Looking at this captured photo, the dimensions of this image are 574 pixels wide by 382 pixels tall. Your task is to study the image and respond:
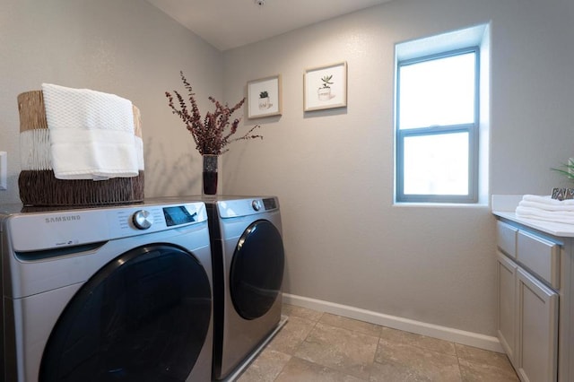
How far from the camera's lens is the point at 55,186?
827 mm

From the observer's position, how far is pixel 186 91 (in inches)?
74.7

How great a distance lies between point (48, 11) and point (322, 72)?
158cm

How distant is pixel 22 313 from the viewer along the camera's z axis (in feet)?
1.81

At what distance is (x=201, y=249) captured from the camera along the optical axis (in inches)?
39.8

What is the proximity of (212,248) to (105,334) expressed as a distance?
0.51 meters

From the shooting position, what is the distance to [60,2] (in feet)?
3.99

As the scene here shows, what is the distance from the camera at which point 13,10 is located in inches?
42.3

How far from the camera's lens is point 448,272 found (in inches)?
60.2

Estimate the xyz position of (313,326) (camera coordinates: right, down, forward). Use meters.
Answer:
(0.19, 0.95, 1.67)

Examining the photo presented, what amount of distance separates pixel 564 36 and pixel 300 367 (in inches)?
91.1

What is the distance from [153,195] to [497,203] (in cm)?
220

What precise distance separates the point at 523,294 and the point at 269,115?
189cm

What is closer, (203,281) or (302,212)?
(203,281)

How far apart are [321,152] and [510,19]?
1333 mm

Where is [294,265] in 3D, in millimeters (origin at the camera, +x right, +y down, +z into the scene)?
(63, 622, 1983)

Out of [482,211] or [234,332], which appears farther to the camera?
[482,211]

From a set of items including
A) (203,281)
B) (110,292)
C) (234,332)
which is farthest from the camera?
(234,332)

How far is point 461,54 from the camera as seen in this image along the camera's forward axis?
171cm

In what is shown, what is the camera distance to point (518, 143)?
138 cm

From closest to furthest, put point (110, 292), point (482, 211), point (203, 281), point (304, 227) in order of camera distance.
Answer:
point (110, 292) → point (203, 281) → point (482, 211) → point (304, 227)

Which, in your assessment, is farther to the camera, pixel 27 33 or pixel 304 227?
pixel 304 227

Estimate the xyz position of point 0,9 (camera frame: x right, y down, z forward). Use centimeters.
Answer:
(-124, -79, 103)
